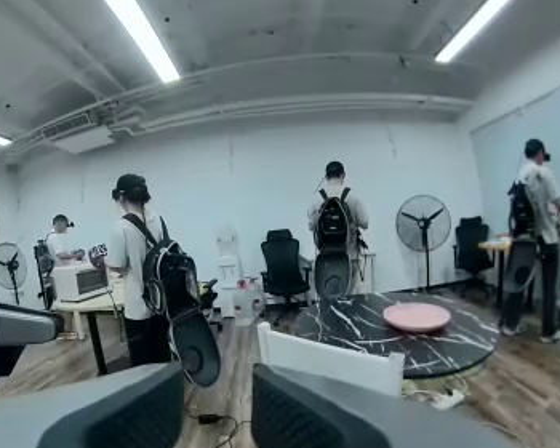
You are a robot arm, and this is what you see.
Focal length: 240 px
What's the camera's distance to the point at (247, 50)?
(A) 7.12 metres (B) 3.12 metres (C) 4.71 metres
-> B
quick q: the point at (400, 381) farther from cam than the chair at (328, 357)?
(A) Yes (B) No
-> B
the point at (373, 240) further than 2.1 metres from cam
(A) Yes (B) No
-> A
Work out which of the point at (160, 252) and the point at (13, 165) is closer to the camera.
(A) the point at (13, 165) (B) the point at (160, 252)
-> B
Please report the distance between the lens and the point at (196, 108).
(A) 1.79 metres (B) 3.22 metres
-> B
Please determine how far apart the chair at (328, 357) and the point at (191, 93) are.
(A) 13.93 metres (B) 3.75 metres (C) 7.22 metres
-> B
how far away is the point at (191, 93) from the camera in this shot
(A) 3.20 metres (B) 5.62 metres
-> A
